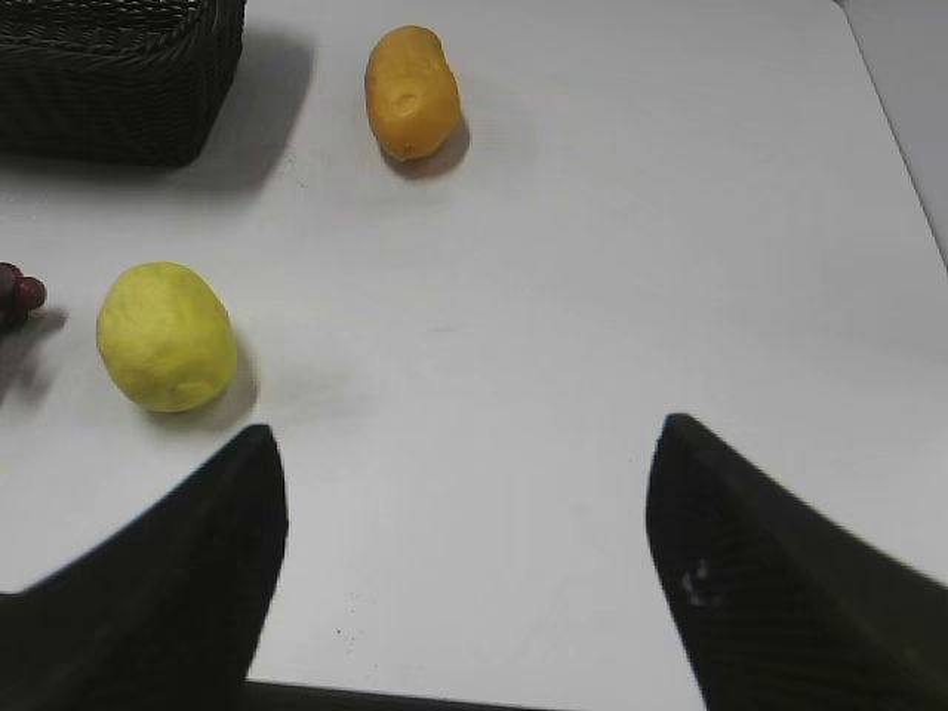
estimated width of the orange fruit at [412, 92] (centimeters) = 6.0
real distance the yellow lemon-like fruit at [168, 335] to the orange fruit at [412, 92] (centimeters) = 22.0
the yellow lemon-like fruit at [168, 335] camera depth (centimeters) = 33.3
